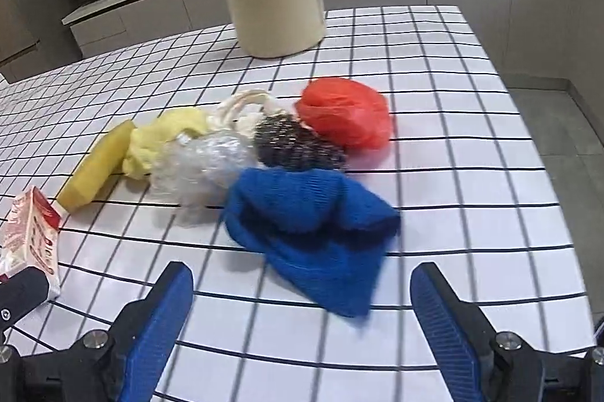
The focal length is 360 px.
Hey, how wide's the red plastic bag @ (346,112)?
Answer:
7.5 centimetres
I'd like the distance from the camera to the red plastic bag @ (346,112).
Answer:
23.4 centimetres
